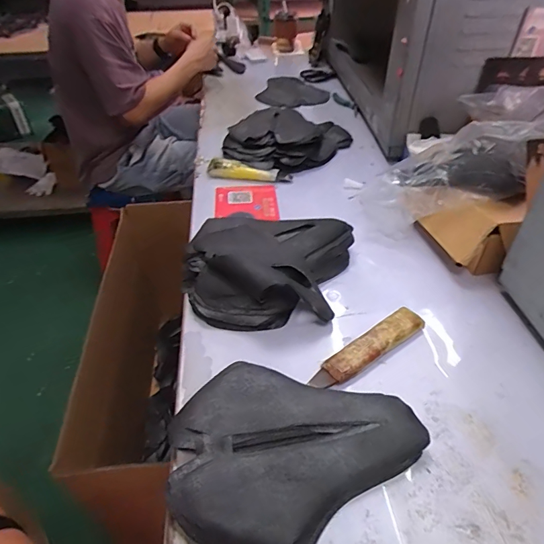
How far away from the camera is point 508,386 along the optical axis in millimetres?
508

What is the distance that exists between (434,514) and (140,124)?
1.220 meters

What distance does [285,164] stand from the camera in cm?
88.1

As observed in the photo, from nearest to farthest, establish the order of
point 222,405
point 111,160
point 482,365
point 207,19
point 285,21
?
point 222,405, point 482,365, point 111,160, point 285,21, point 207,19

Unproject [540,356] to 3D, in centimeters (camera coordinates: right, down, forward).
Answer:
(35.3, 11.2, 54.9)

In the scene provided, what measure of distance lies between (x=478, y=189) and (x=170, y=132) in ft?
3.465

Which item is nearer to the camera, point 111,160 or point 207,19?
point 111,160

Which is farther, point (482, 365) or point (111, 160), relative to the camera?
point (111, 160)

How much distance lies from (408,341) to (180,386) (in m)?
0.300

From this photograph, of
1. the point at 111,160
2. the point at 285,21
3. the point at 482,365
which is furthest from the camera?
the point at 285,21

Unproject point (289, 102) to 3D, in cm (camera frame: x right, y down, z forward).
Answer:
(5.2, -49.6, 122.3)

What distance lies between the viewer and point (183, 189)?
1484 mm

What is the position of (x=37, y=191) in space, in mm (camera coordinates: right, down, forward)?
(-1202, -416, 2146)

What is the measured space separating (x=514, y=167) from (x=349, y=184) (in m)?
0.301

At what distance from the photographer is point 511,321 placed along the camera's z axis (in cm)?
59.5

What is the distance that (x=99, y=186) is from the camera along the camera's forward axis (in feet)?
4.554

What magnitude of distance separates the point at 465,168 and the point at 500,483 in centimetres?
43.3

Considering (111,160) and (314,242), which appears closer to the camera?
(314,242)

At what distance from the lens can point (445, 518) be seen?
1.303ft

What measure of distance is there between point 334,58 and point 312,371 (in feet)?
3.864

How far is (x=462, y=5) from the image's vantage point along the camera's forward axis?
724mm

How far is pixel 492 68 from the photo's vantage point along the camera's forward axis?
802mm

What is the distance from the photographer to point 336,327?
578mm
